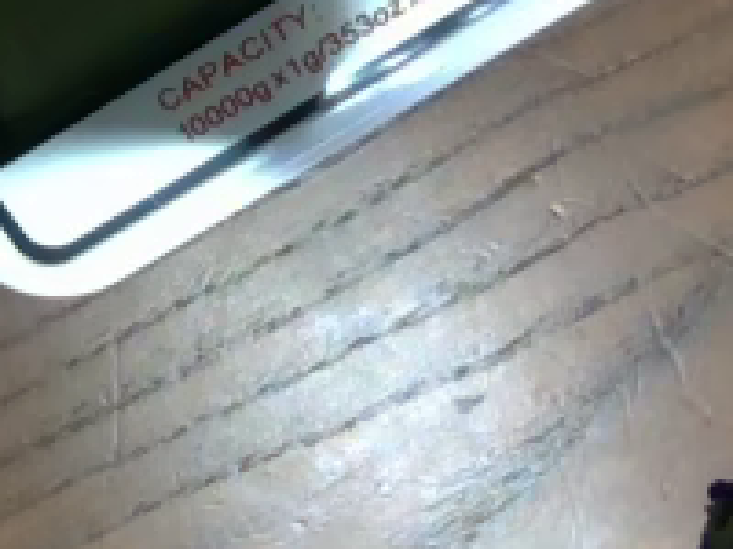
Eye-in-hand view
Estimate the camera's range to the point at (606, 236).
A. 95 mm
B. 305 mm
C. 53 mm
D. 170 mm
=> D
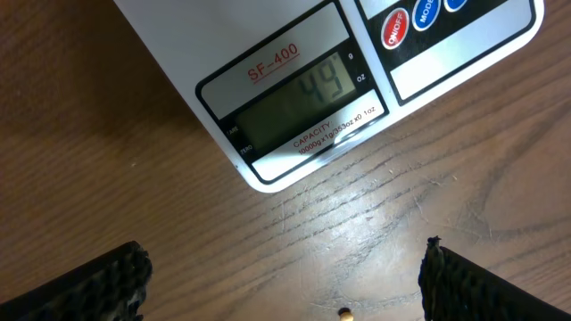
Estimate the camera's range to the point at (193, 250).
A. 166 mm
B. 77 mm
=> A
